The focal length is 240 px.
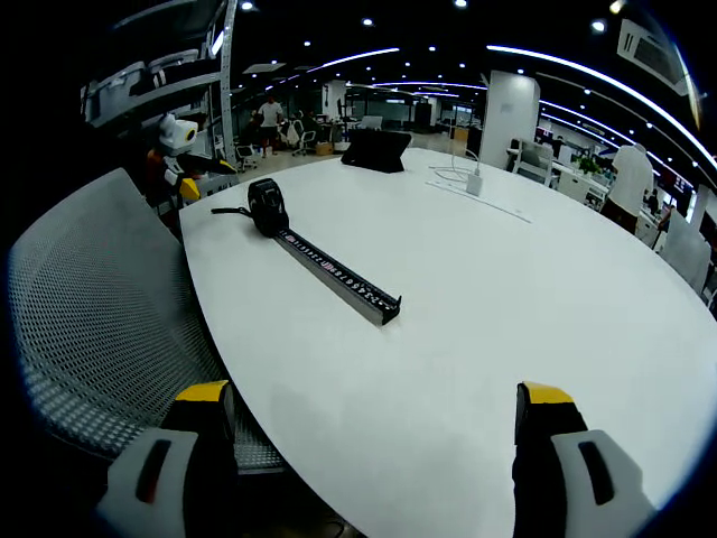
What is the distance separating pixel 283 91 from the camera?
15.463ft

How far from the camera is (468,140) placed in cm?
461.2

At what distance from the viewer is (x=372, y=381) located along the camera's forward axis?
0.596 ft

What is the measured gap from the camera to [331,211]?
0.438 metres

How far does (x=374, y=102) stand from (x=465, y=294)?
671.7cm

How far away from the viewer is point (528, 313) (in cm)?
23.7

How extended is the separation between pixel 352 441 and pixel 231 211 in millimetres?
503

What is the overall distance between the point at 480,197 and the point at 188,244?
2.194 feet

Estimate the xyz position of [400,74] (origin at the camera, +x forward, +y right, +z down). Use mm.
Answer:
(4797, 923, -5564)

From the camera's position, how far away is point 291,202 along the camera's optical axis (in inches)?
18.98

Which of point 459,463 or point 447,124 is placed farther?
point 447,124

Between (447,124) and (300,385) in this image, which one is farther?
(447,124)

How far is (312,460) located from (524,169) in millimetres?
3255

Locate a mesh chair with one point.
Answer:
(102, 325)

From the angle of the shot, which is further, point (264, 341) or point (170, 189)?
point (170, 189)

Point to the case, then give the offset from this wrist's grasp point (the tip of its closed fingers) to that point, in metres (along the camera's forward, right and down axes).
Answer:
(266,206), offset (0.203, -0.158, -0.166)

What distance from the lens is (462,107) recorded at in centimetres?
471.5

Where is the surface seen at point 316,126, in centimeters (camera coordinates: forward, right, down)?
(447.8, -113.1, -333.4)

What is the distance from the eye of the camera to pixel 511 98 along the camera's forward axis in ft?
11.097
